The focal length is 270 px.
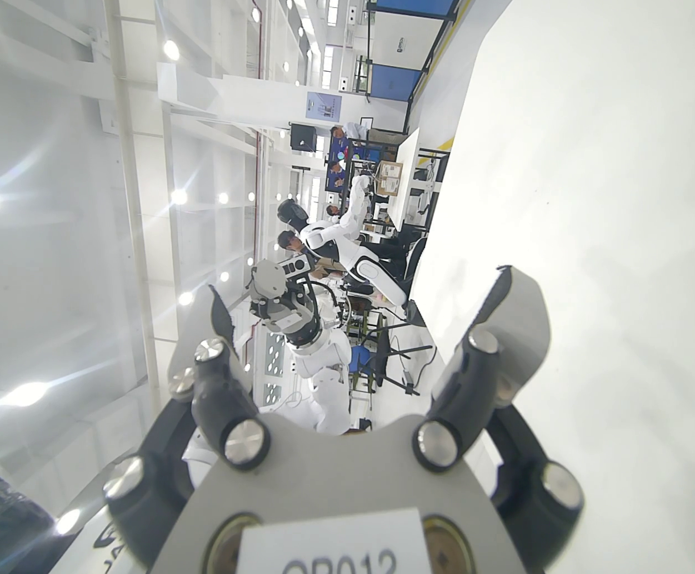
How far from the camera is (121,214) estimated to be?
2.854 meters

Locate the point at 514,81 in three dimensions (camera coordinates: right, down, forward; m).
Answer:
(0.234, -0.288, 0.327)

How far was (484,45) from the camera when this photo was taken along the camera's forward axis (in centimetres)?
44.7

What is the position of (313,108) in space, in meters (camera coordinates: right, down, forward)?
(-0.476, -2.624, 3.470)

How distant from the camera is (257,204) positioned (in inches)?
200.05

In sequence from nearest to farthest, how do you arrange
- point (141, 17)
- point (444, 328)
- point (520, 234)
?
point (520, 234) → point (444, 328) → point (141, 17)

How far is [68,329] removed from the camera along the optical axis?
103.68 inches

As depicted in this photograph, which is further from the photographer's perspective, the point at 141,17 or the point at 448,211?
the point at 141,17

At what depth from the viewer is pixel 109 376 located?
10.755ft

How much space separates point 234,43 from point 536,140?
5.583 meters

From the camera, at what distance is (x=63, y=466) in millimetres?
3074

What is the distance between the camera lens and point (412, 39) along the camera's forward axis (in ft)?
9.990

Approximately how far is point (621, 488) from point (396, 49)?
4.671m

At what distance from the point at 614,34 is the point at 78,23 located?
405.6 centimetres

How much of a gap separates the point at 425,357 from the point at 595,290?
2468 millimetres

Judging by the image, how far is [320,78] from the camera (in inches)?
191.59

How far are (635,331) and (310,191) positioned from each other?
210.44 inches

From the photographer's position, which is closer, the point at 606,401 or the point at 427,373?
the point at 606,401

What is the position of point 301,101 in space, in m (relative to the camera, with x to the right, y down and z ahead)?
(-0.655, -2.726, 3.457)

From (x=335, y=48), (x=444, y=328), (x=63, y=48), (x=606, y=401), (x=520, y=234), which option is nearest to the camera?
(x=606, y=401)

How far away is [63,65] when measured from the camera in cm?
201.9

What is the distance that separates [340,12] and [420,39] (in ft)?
8.993
